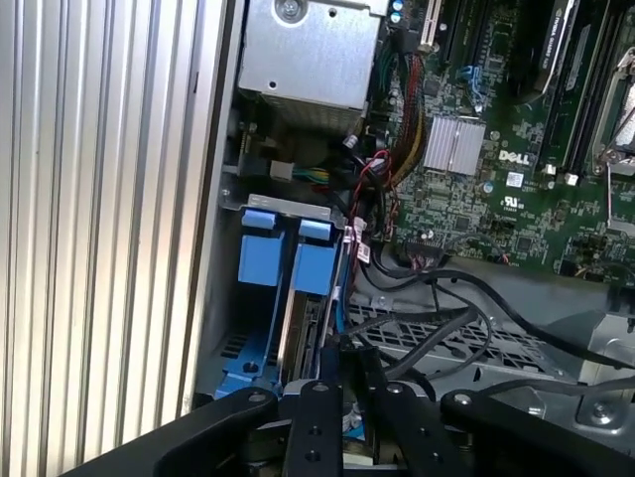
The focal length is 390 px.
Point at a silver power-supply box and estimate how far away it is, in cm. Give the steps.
Position in the image: (310, 50)
Edge pixels: (243, 50), (371, 67)
Size in the image = √((371 − 243)² + (67 − 50)²) = 129 px
True size ≈ 6.2 cm
Depth = focal length × true size / size in the image = 390 × 6.2 / 129 = 18.7 cm
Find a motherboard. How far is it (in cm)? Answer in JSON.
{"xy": [550, 203], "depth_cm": 34.1}
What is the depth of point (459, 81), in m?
0.32
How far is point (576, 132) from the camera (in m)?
0.32
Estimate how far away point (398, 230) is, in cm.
34.6
